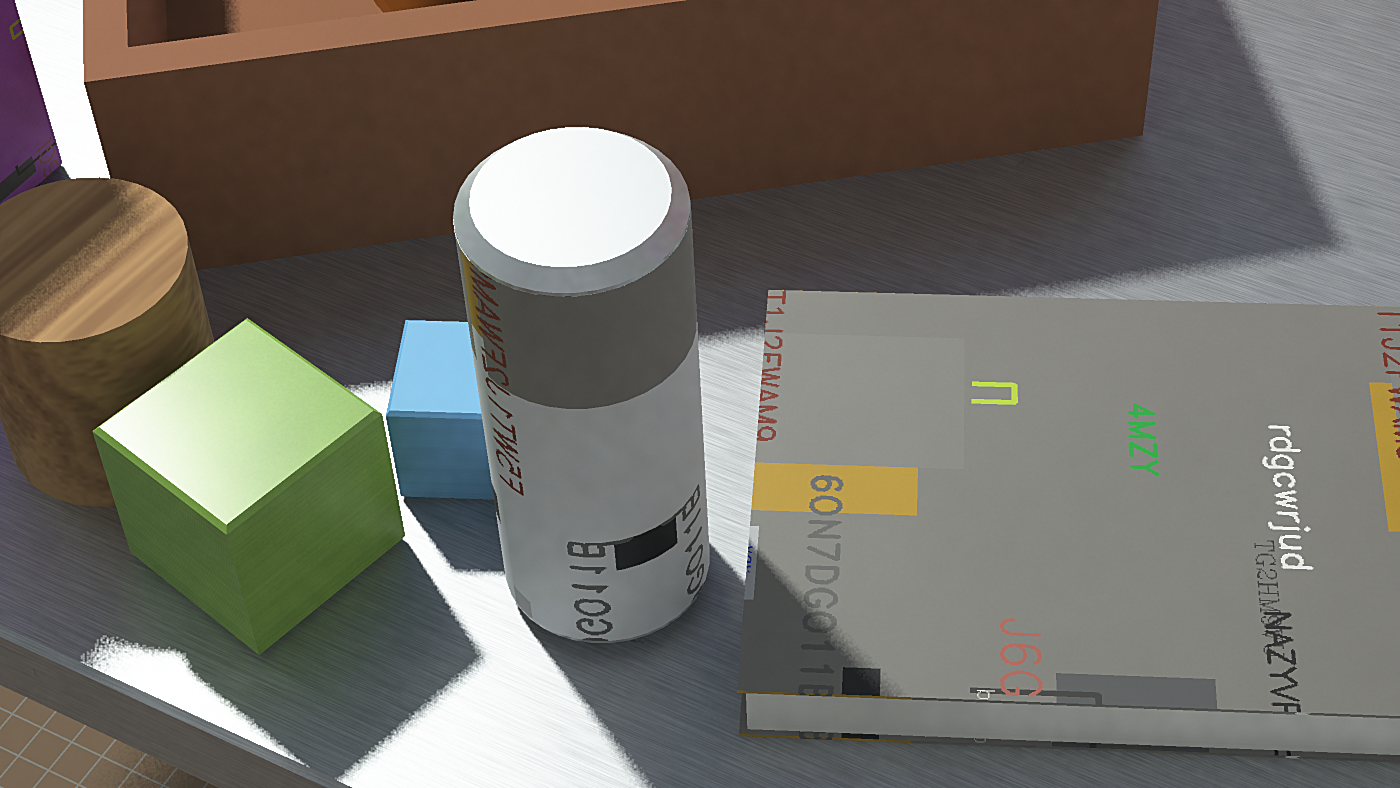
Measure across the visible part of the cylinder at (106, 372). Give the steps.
Actual size: about 8.7 cm
Edge pixels: (106, 505), (107, 178)
Size in pixels = sqrt((107 - 106)^2 + (505 - 178)^2) = 327 px
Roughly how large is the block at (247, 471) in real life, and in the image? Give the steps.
Actual size: about 7.0 cm
Edge pixels: (169, 376), (341, 587)
Size in pixels = sqrt((341 - 169)^2 + (587 - 376)^2) = 272 px
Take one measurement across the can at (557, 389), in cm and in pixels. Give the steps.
Actual size: about 5.1 cm
Edge pixels: (480, 400), (699, 369)
Size in pixels = sqrt((699 - 480)^2 + (400 - 369)^2) = 221 px
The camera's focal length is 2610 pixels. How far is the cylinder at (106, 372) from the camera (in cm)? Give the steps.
Distance from the camera = focal length * actual size / size in pixels = 2610 * 8.7 / 327 = 69.4 cm
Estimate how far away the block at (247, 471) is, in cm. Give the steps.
Distance from the camera = focal length * actual size / size in pixels = 2610 * 7.0 / 272 = 67.2 cm
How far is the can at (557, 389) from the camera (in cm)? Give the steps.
Distance from the camera = focal length * actual size / size in pixels = 2610 * 5.1 / 221 = 60.2 cm
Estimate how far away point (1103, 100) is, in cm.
77.0
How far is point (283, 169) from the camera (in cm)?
73.7
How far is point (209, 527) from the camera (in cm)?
63.3
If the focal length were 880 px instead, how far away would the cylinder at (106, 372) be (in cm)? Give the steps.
Distance from the camera = focal length * actual size / size in pixels = 880 * 8.7 / 327 = 23.4 cm
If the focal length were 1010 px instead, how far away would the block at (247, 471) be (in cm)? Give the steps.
Distance from the camera = focal length * actual size / size in pixels = 1010 * 7.0 / 272 = 26.0 cm
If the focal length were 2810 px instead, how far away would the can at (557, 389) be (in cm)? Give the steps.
Distance from the camera = focal length * actual size / size in pixels = 2810 * 5.1 / 221 = 64.8 cm
